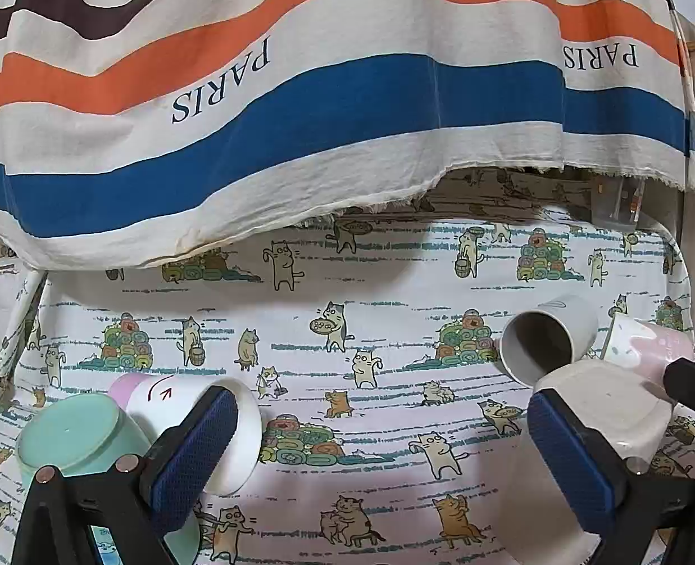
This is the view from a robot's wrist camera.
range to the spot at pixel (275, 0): 23.8 cm
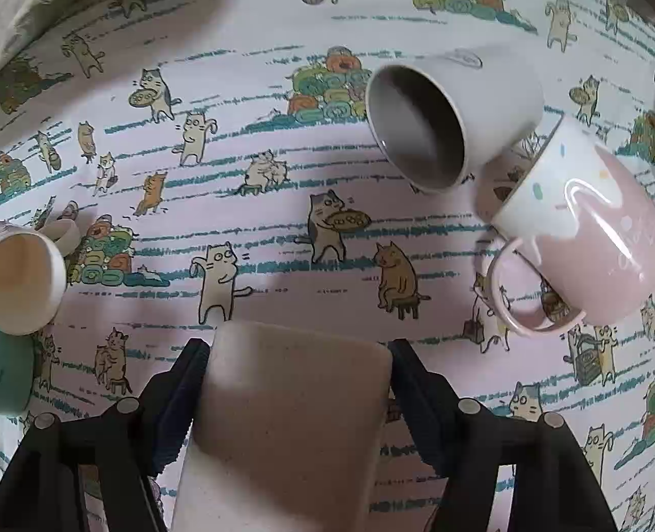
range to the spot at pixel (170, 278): 17.9 cm
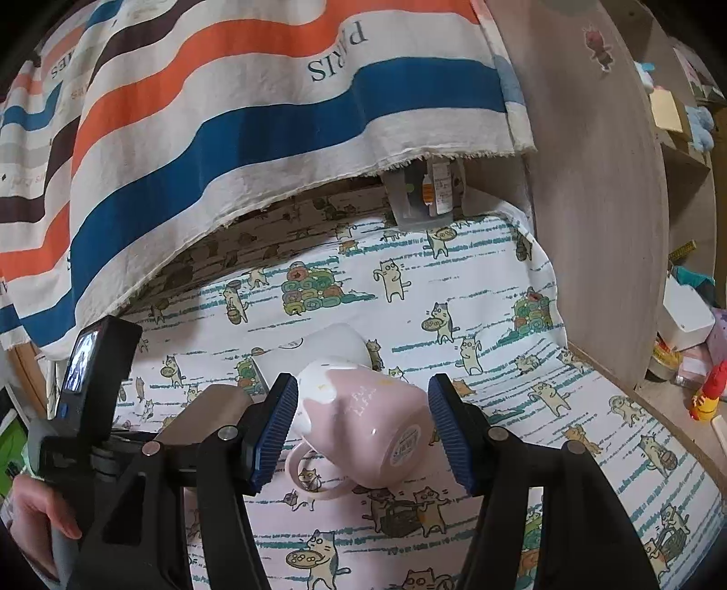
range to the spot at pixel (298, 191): 28.3 cm
